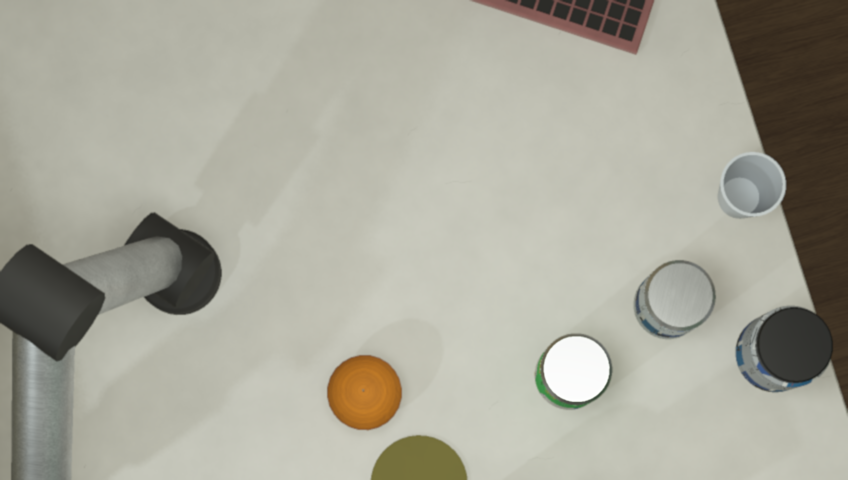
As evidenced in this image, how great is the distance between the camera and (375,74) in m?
2.098

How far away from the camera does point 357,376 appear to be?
1982 millimetres

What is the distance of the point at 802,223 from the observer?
9.906 feet

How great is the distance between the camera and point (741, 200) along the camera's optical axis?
2075mm

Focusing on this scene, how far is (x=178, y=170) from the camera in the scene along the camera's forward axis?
208.3 centimetres

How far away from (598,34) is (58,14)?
0.598 meters

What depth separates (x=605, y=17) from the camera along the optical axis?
209.2 cm

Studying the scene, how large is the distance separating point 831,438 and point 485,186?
1.515 feet

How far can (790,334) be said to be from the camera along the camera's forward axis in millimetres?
1935

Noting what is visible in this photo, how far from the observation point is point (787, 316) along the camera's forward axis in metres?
1.938

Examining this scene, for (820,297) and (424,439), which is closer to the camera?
(424,439)

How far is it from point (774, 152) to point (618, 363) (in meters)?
1.076

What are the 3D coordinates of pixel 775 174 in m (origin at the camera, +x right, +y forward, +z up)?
(0.372, 2.008, 0.069)

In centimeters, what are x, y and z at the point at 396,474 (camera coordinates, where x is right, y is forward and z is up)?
(-2.9, 203.5, -25.1)

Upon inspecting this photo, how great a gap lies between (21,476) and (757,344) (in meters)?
0.752

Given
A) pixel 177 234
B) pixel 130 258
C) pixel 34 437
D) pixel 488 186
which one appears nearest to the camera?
pixel 34 437

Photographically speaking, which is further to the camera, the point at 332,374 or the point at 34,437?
the point at 332,374
